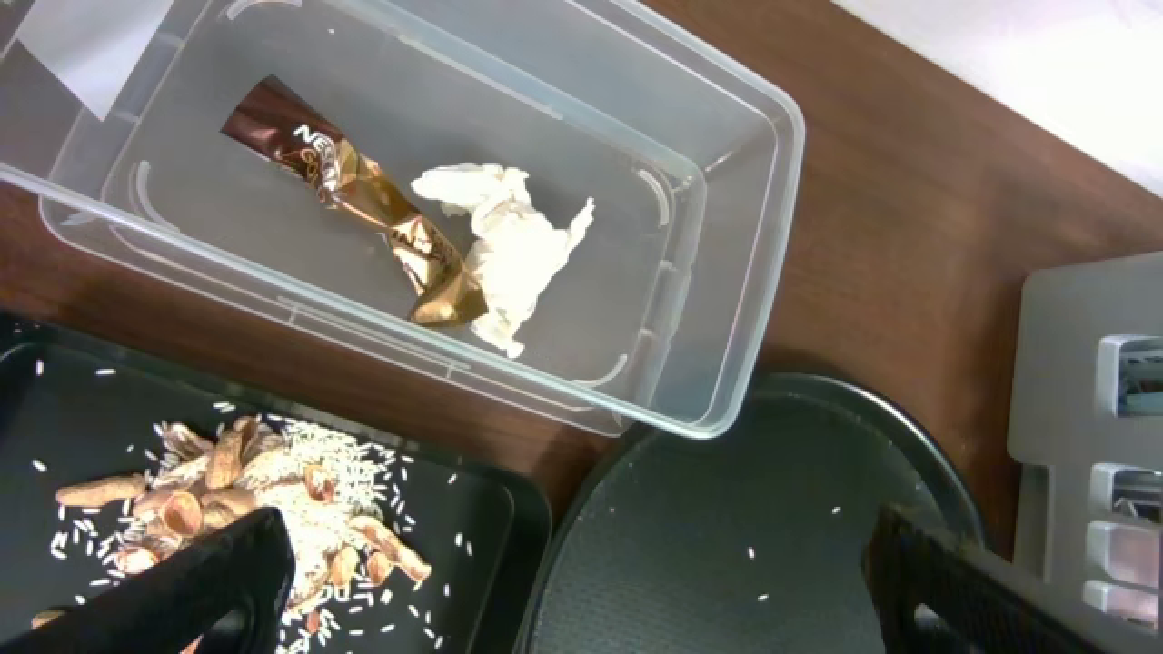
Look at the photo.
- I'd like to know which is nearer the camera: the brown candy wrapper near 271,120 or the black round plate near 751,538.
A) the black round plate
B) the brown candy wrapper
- B
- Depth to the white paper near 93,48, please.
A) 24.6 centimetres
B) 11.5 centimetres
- A
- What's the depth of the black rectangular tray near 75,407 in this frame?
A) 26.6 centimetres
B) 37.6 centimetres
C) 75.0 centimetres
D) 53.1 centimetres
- A
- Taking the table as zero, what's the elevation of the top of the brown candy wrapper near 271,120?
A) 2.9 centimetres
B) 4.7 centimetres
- B
